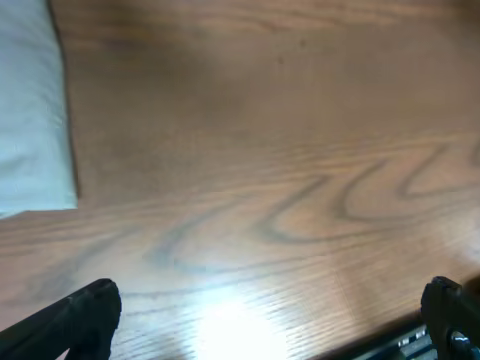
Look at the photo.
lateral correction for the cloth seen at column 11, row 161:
Left.
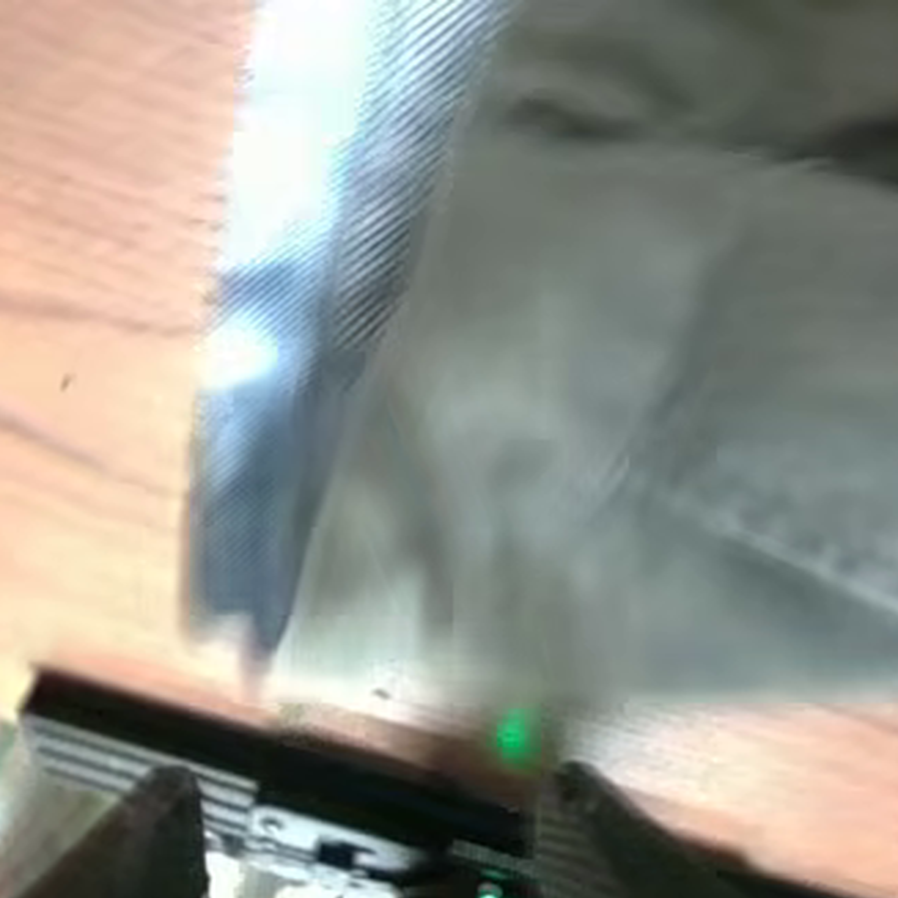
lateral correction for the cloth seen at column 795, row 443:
Right.
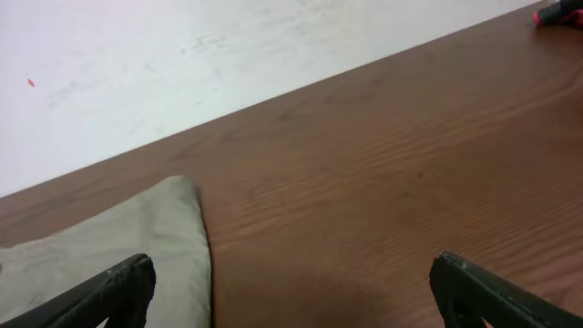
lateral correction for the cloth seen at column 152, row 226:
Left.
